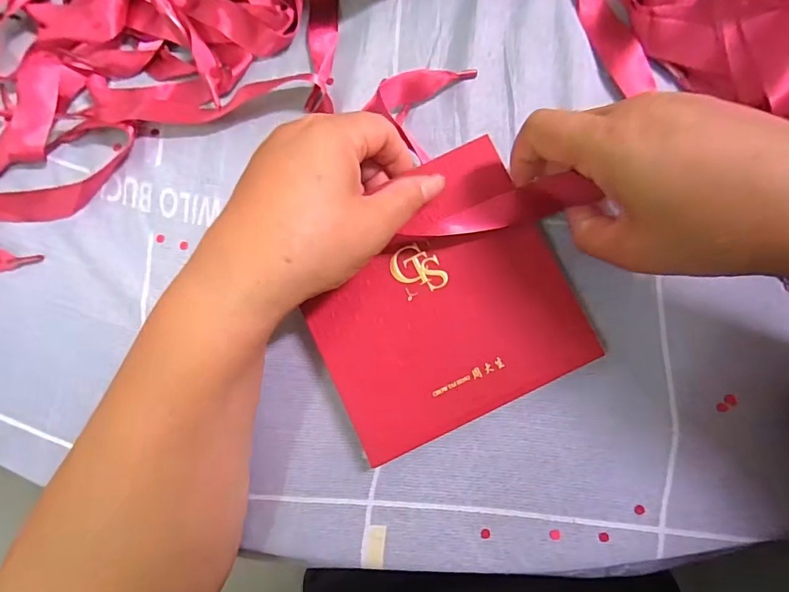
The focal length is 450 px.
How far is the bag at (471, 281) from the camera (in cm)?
24.9
